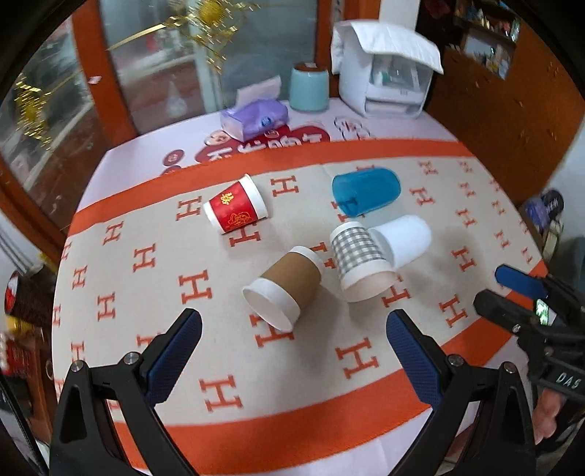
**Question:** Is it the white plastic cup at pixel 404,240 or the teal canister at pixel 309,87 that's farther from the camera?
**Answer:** teal canister

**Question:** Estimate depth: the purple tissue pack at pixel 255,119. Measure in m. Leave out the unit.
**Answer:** 0.437

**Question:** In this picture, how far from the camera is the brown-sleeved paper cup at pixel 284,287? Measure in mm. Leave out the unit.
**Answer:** 225

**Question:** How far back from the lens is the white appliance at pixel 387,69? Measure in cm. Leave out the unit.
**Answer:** 41.9

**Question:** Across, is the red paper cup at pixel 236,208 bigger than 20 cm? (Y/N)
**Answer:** N.

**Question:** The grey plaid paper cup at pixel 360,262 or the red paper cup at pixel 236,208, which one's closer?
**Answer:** grey plaid paper cup

